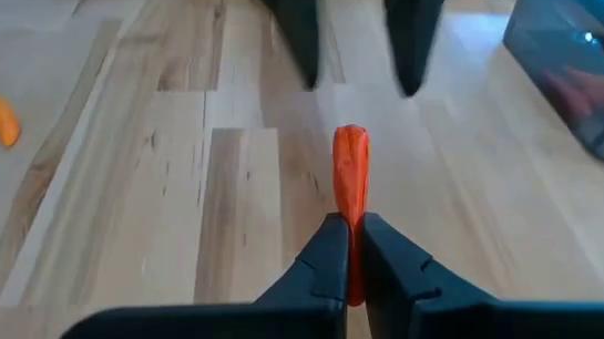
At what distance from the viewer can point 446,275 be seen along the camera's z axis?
0.217ft

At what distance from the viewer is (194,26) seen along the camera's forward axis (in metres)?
0.325

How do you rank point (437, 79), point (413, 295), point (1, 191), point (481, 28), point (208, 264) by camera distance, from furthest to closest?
point (481, 28) > point (437, 79) > point (1, 191) > point (208, 264) > point (413, 295)

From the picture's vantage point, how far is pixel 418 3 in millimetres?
125

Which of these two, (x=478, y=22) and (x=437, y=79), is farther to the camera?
(x=478, y=22)

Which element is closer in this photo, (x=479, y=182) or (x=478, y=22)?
(x=479, y=182)

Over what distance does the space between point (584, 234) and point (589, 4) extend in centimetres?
31.1

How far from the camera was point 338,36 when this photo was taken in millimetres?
328

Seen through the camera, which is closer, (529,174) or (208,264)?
(208,264)

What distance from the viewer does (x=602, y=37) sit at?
1.154 feet

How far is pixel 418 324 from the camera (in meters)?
0.057

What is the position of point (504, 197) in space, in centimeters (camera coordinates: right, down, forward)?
(13.2, 1.8, 22.4)

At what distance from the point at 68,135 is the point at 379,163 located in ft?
0.660

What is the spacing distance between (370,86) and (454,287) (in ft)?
0.793

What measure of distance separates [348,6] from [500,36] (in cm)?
15.6

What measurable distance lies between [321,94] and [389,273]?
221 millimetres

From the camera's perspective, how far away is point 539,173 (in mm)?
238

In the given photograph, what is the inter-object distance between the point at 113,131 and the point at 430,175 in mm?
210

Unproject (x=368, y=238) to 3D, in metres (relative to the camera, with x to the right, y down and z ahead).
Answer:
(0.016, 0.017, 0.087)

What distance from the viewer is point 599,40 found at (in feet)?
1.147

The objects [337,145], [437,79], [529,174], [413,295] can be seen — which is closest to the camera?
[413,295]

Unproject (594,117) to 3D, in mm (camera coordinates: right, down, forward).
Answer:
(210, -37, 242)

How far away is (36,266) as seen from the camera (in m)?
0.185
